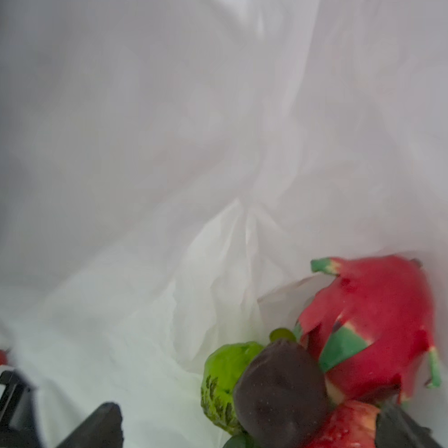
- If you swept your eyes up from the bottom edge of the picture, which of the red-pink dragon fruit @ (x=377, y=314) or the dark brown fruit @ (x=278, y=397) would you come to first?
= the dark brown fruit
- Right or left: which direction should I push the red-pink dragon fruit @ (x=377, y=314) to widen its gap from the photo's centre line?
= right
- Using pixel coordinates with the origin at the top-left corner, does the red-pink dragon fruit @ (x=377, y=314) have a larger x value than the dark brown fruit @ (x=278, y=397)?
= yes
